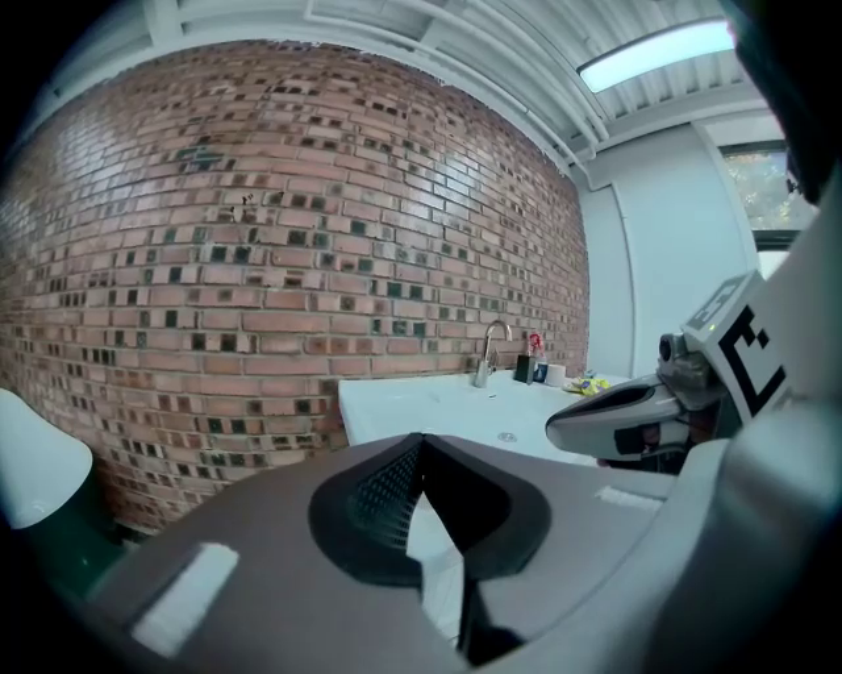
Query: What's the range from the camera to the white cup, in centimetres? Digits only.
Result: 79.6
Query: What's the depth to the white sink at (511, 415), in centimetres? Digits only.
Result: 50.1
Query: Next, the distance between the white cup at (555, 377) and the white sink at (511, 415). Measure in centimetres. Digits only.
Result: 47.4
